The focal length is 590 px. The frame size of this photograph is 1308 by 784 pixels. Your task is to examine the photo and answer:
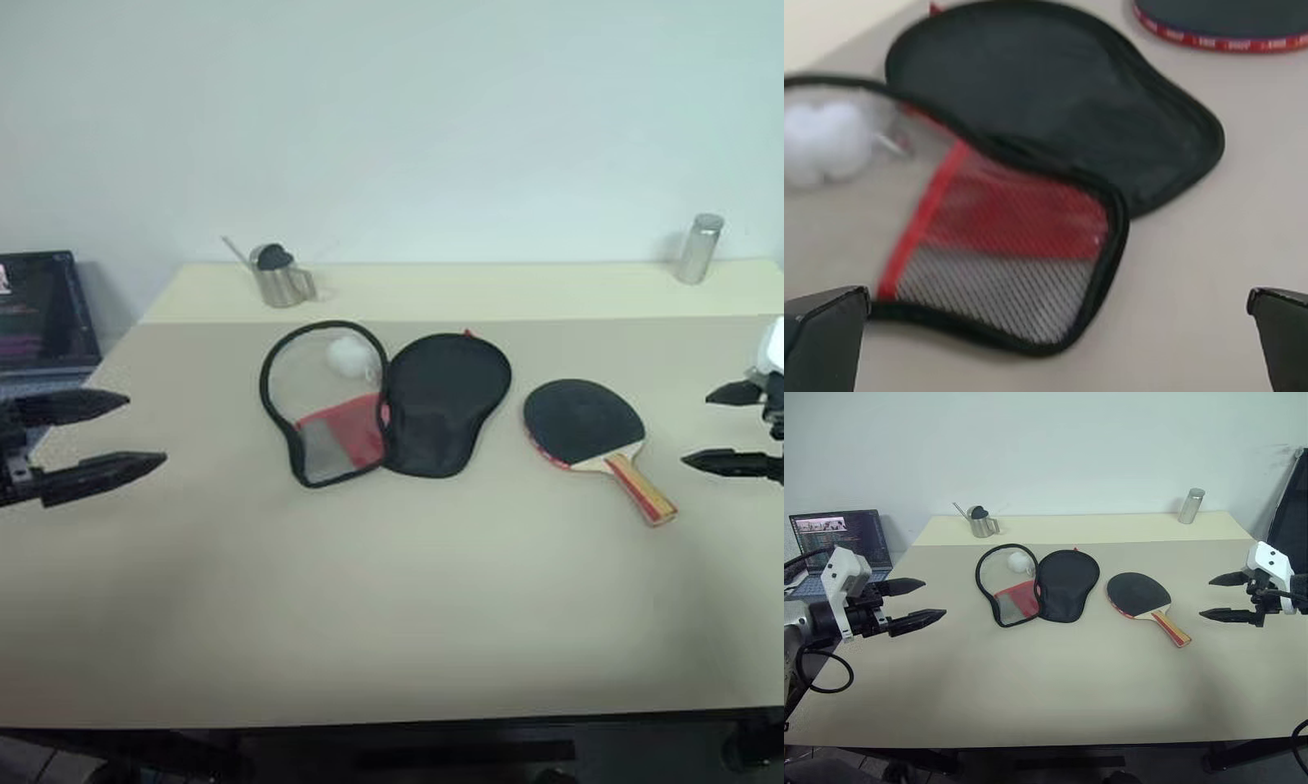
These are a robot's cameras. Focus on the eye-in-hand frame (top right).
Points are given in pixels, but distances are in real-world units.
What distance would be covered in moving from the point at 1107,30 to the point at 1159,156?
134mm

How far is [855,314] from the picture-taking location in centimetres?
9.3

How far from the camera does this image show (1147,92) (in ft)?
1.275

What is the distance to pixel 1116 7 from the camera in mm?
466

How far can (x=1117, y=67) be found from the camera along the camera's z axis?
40.8cm

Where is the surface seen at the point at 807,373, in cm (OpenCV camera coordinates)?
(-3.0, 2.2, 6.9)

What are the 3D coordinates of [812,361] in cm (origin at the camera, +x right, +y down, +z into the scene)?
(-3.0, 2.1, 7.1)

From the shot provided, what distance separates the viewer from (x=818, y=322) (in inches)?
2.97

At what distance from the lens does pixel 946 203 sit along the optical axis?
0.322 metres

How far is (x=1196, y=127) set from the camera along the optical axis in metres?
0.362

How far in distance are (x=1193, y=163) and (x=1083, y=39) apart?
14.2 centimetres

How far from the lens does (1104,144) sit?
1.160 feet

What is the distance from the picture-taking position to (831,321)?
8.1cm

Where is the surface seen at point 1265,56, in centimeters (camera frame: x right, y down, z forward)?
(14.8, -9.3, 41.3)
